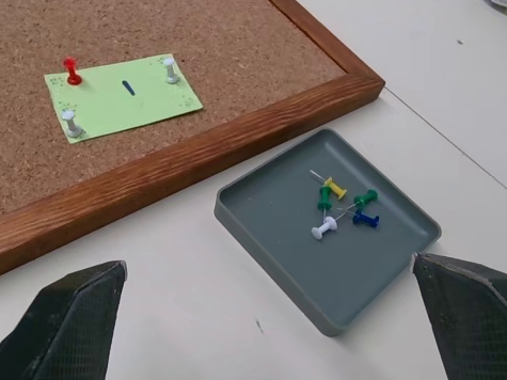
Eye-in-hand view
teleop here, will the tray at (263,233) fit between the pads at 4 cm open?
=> nope
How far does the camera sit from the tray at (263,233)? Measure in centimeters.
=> 21.3 cm
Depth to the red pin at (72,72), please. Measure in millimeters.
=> 223 mm
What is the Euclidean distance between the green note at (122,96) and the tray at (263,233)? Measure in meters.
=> 0.107 m
